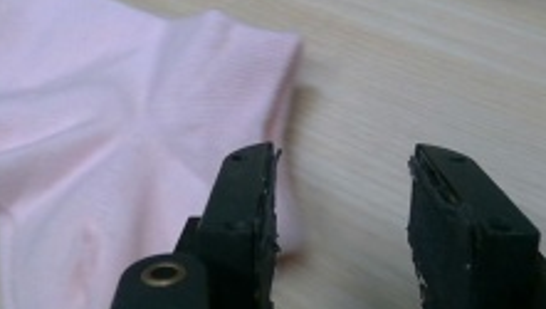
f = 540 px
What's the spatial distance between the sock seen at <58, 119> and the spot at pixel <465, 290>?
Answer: 13.5 cm
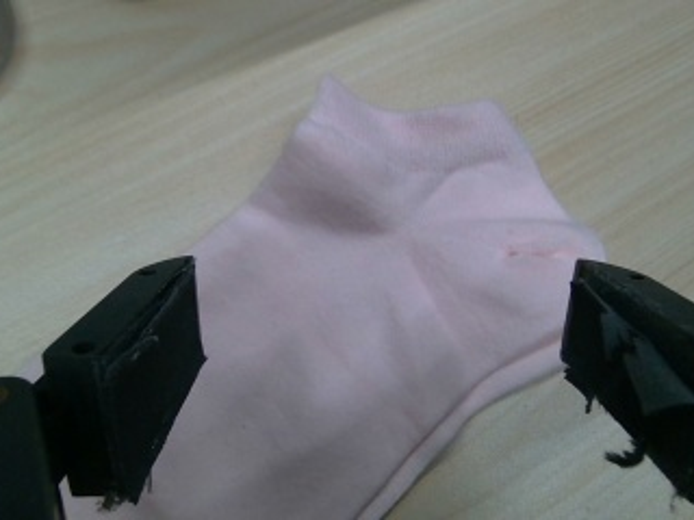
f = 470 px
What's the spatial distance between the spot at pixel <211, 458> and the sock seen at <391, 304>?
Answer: 6.3 cm
